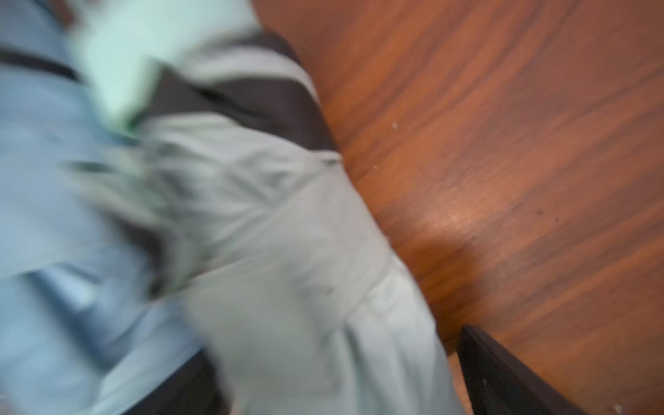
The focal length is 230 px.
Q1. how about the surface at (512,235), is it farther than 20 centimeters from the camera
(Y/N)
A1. N.

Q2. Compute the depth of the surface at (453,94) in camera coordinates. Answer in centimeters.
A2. 8.2 centimeters.

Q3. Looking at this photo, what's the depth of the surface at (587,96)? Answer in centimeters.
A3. 7.8 centimeters.

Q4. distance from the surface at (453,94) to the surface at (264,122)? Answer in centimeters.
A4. 6.6 centimeters.

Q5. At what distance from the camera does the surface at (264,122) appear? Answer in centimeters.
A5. 6.2 centimeters.

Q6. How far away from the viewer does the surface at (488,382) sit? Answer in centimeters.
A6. 7.2 centimeters.

